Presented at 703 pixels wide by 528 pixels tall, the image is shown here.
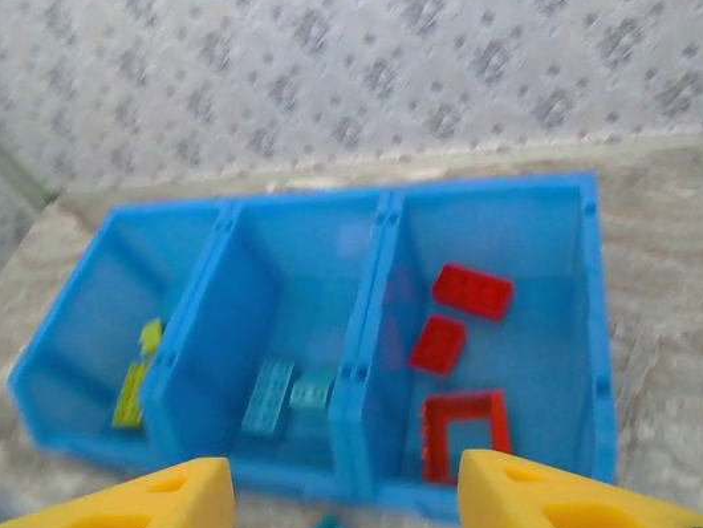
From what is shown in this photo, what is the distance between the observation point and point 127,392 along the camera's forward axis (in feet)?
1.61

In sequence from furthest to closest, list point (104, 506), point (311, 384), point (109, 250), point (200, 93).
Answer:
point (200, 93) → point (109, 250) → point (311, 384) → point (104, 506)

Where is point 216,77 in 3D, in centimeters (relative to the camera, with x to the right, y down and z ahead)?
(-15.7, -21.6, 60.3)

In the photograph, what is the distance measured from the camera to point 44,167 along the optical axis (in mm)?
795

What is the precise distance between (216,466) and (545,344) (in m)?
0.39

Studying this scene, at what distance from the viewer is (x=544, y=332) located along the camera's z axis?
0.43 metres

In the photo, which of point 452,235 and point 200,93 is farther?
point 200,93

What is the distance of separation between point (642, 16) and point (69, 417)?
0.63m

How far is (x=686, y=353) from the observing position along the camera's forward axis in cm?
39.3

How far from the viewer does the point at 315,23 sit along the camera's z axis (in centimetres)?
52.9

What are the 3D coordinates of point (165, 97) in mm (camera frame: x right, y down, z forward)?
(-231, -206, 640)

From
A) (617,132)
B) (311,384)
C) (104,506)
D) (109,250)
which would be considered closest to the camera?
(104,506)

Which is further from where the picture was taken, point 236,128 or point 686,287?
point 236,128

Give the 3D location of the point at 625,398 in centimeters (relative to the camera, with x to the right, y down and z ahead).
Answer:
(20.4, 10.1, 38.6)

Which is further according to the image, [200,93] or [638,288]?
[200,93]

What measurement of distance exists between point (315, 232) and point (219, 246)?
89 mm

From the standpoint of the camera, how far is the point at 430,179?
601mm

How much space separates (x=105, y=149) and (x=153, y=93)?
5.95 inches

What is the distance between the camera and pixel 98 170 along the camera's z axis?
0.78 m

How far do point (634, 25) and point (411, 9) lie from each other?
20.1 cm

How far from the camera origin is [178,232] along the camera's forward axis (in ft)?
1.72

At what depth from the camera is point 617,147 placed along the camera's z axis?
54.9 cm

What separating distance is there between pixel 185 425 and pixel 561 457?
0.28 m
